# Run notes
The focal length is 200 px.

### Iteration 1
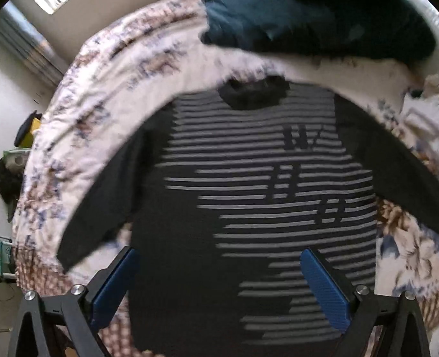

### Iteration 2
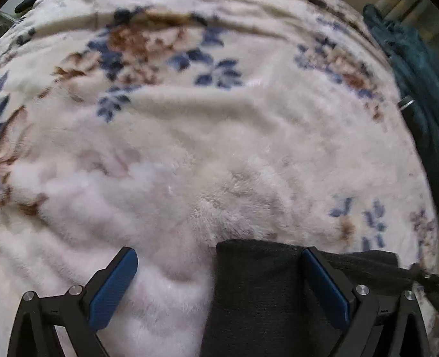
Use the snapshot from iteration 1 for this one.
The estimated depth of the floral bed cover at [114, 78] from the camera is 629 mm.
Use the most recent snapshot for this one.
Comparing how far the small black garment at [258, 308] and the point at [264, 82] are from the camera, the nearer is the small black garment at [258, 308].
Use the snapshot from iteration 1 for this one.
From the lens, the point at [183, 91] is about 497 mm away.
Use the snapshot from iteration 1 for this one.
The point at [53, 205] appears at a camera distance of 486 mm.
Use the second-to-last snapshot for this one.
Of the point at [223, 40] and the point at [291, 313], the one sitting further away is the point at [223, 40].
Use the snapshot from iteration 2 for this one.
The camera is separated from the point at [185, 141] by 128 mm.
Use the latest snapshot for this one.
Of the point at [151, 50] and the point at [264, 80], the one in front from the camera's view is the point at [151, 50].
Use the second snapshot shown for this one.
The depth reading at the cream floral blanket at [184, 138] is 129 mm.
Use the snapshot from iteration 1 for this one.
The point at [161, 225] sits 390 mm from the camera.
